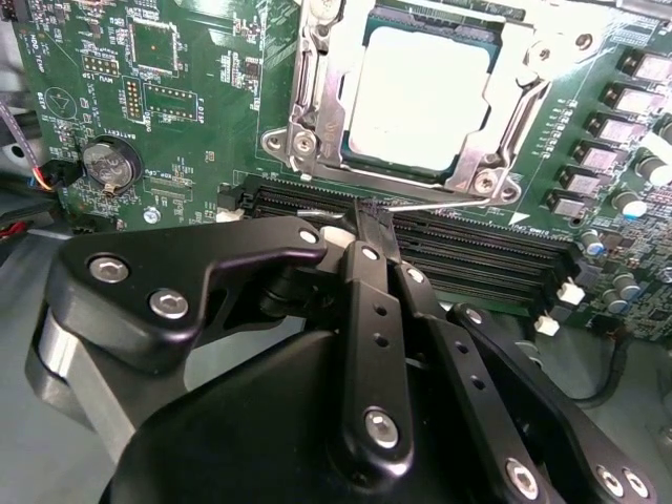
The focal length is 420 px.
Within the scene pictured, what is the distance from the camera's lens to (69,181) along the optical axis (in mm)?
172

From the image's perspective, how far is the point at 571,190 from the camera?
0.153m

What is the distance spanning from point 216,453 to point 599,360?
196 mm

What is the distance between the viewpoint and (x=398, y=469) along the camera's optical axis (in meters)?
0.061

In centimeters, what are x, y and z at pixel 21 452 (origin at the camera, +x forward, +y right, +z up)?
(12.4, -9.5, -6.1)

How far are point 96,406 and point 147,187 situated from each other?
0.131 metres

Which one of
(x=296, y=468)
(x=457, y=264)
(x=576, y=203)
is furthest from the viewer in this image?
(x=457, y=264)

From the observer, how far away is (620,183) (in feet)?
0.515

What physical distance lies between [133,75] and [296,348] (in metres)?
0.126

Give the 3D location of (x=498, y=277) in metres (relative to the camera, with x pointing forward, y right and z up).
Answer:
(0.185, 0.073, -0.013)

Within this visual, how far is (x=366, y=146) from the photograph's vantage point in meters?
0.150

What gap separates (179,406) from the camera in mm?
63

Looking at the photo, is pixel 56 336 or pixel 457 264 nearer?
pixel 56 336

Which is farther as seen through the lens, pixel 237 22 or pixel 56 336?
pixel 237 22

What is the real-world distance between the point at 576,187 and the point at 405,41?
0.272 feet

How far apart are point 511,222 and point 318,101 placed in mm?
93

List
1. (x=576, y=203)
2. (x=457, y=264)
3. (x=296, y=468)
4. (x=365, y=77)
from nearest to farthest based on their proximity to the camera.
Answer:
(x=296, y=468)
(x=365, y=77)
(x=576, y=203)
(x=457, y=264)

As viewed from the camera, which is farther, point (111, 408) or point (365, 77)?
point (365, 77)

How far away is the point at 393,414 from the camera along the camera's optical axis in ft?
0.223

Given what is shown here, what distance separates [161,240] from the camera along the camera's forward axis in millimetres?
88

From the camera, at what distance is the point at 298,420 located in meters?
0.068

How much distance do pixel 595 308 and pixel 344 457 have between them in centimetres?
18.2

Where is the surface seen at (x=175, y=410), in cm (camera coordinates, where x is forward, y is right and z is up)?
(6.2, -2.4, -2.4)
